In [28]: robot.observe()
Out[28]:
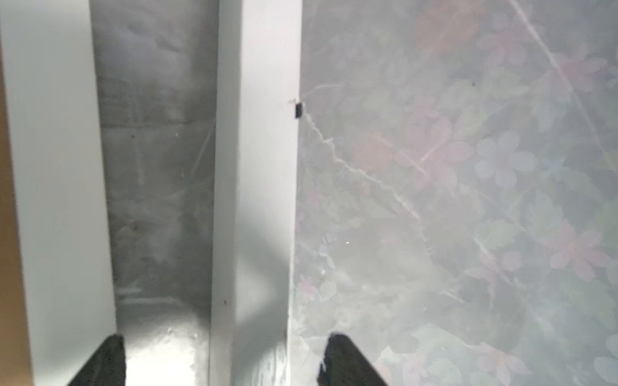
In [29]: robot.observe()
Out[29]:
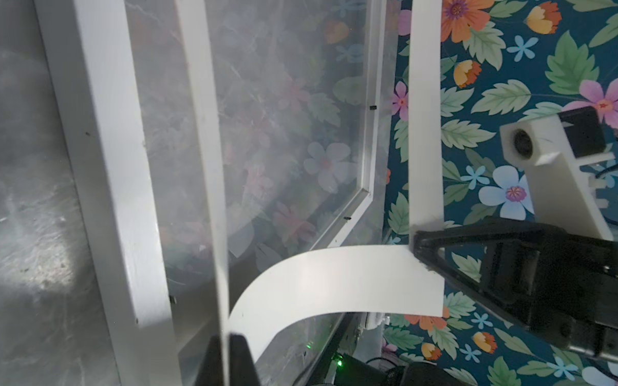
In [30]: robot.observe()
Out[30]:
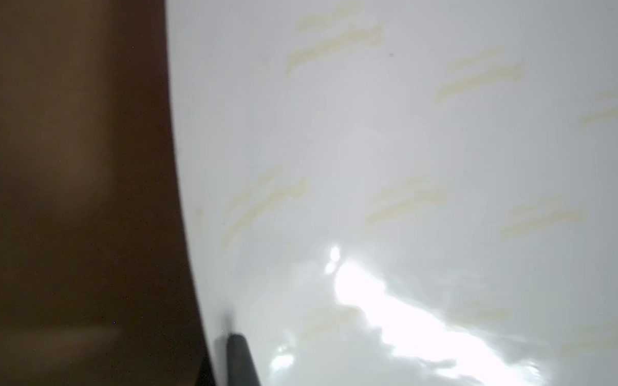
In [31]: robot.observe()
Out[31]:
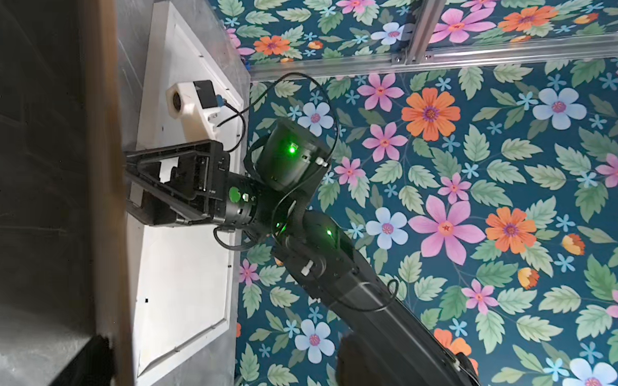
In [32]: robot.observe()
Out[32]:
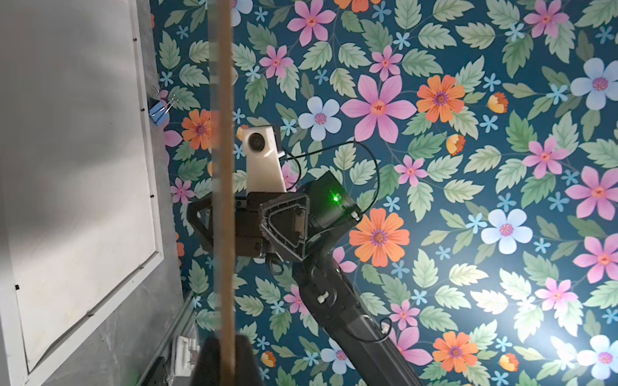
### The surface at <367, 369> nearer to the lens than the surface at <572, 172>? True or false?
True.

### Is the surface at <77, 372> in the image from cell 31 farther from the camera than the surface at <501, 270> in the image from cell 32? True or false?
False.

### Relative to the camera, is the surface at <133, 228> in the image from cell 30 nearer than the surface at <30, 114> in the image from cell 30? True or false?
False.

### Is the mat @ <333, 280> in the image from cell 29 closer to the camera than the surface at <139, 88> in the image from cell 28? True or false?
False.

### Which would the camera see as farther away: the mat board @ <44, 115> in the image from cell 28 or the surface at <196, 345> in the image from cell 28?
The surface at <196, 345> in the image from cell 28.

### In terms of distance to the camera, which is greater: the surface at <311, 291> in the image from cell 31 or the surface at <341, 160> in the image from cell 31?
The surface at <341, 160> in the image from cell 31.

